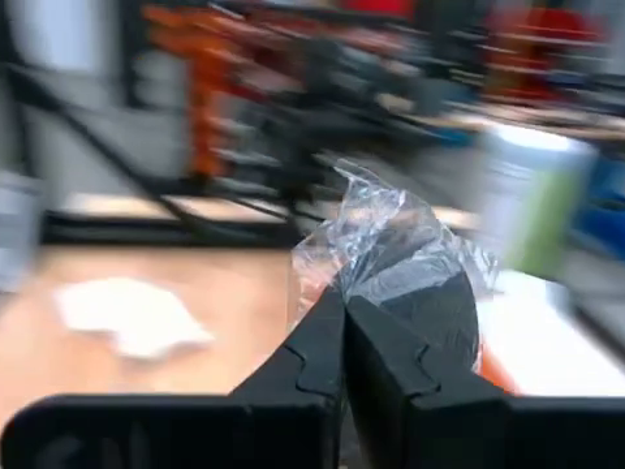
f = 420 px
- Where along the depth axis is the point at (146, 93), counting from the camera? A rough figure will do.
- It's roughly 96 inches from the lens.
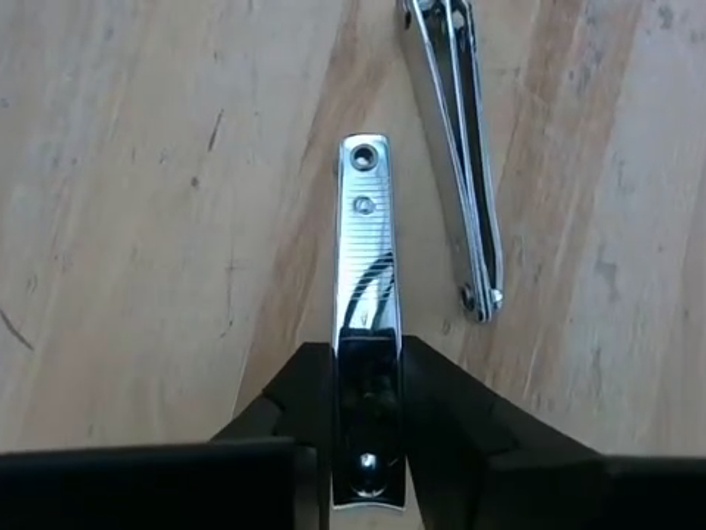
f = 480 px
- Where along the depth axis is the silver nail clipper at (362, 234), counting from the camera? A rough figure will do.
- It's roughly 4 inches from the lens.
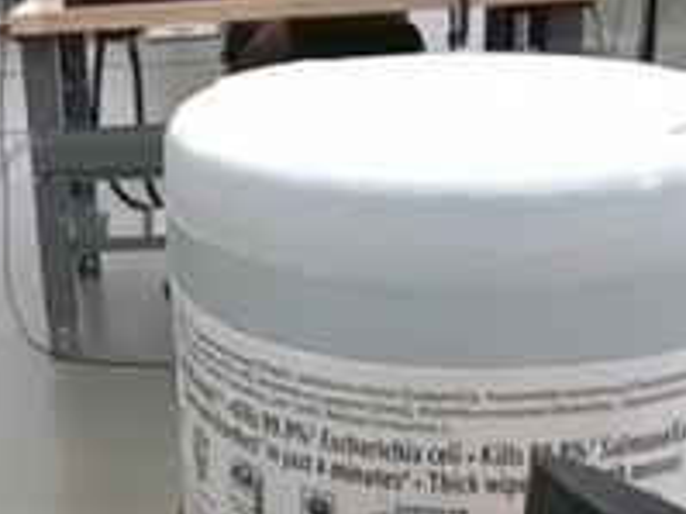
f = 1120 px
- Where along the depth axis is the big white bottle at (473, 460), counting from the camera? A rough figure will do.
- It's roughly 7 inches from the lens.
